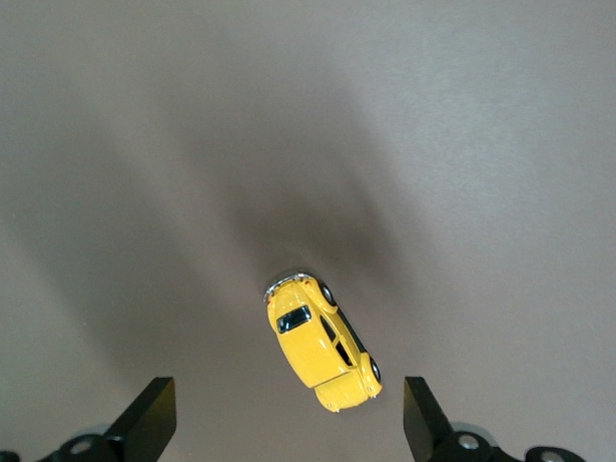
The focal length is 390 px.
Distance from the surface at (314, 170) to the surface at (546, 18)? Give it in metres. about 0.162 m
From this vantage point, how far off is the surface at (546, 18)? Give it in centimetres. about 22.1 cm
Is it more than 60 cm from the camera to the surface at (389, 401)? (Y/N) N
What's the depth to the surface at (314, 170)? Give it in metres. about 0.264 m
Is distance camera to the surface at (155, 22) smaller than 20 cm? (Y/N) N
